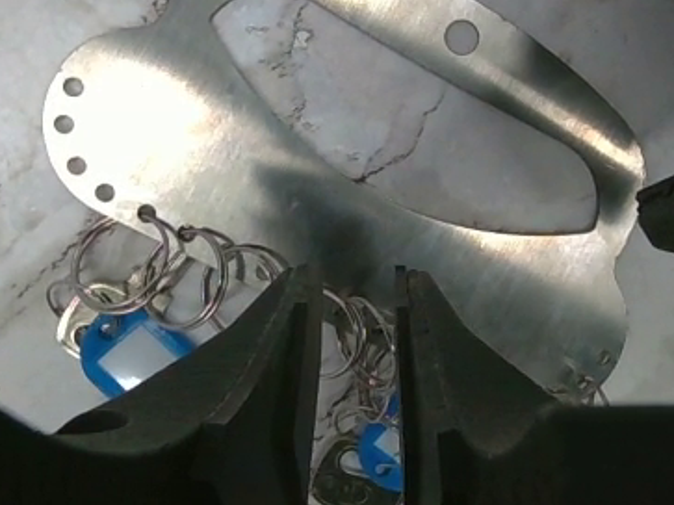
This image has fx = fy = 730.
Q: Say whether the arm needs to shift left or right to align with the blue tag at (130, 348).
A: left
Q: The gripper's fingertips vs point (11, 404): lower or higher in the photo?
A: higher
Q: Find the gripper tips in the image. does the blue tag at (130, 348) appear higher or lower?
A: lower
